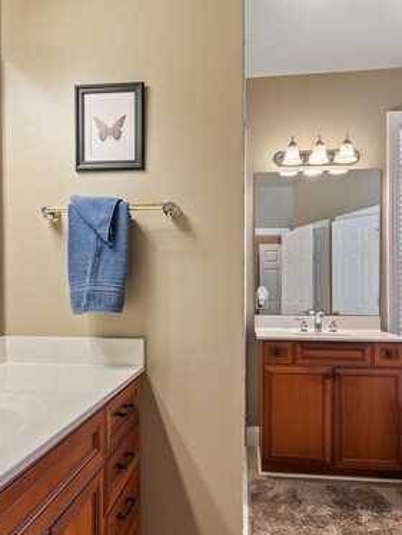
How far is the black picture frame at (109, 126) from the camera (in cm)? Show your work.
Edge pixels: (110, 83), (110, 170)
Real size ~ 33.0 cm
Size in the image = 170 - 83 = 87 px
Focal length ~ 400 px
Distance from the camera = focal length * real size / size in the image = 400 * 33.0 / 87 = 151.7 cm
